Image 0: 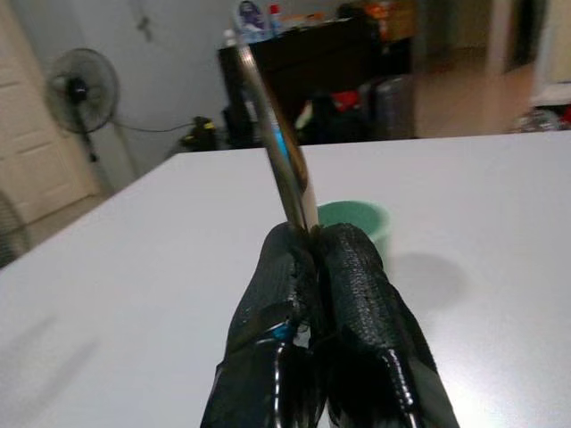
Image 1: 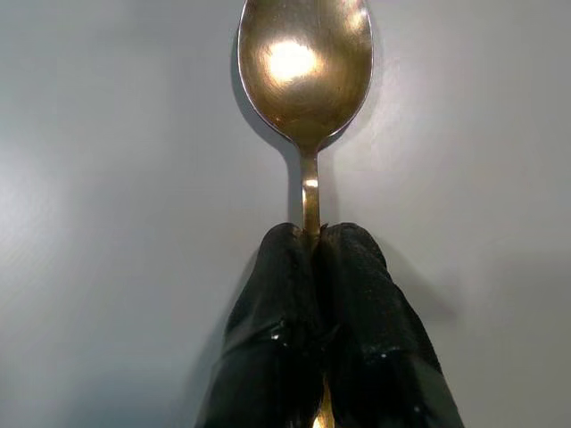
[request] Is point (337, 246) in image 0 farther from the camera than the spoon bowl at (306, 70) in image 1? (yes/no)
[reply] No.
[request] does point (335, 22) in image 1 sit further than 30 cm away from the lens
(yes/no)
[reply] No.
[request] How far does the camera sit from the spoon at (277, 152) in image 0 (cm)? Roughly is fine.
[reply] 7 cm.
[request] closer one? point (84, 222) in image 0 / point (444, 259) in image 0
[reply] Point (444, 259) in image 0.
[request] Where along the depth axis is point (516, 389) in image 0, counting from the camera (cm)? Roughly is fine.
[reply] 23 cm.
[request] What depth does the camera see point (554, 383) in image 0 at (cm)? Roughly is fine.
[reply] 22 cm.
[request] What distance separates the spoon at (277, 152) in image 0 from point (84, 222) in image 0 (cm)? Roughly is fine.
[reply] 67 cm.
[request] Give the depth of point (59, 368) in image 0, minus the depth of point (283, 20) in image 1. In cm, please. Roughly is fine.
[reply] 22 cm.
